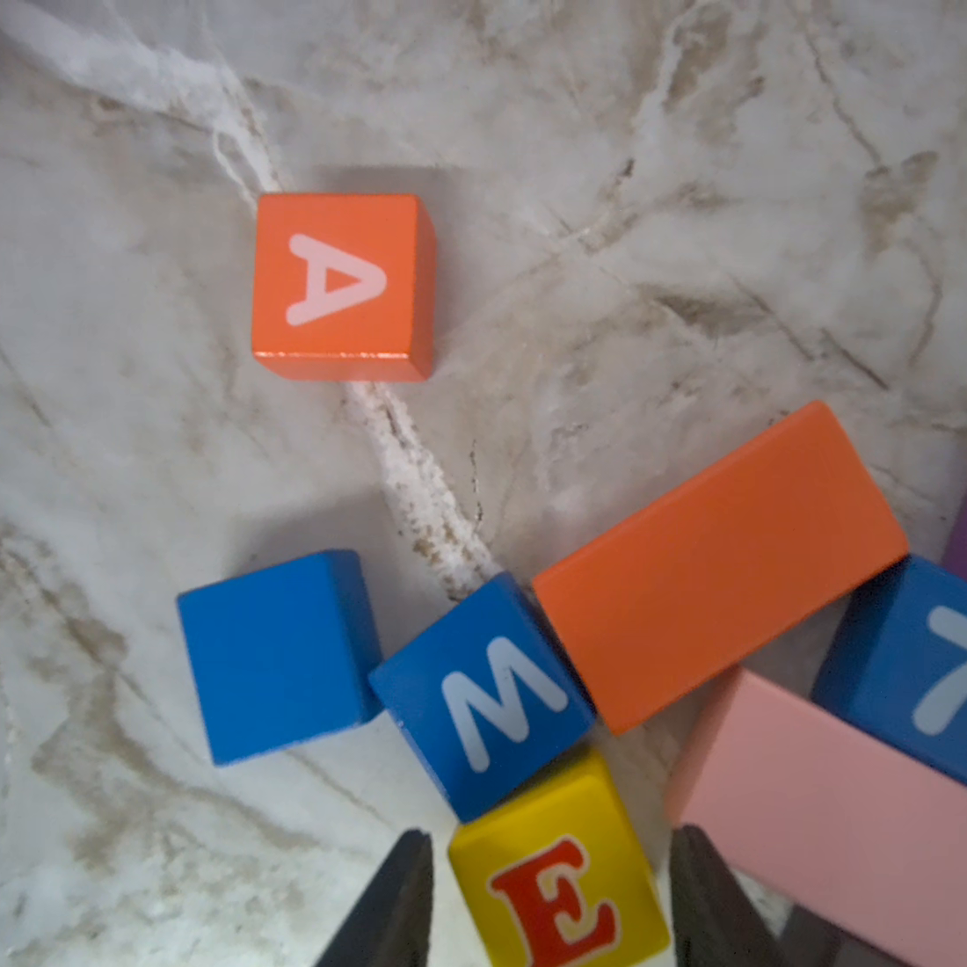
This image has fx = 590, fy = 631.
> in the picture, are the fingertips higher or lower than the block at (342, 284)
lower
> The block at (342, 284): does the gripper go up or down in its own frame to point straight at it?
up
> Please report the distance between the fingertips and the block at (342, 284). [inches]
3.9
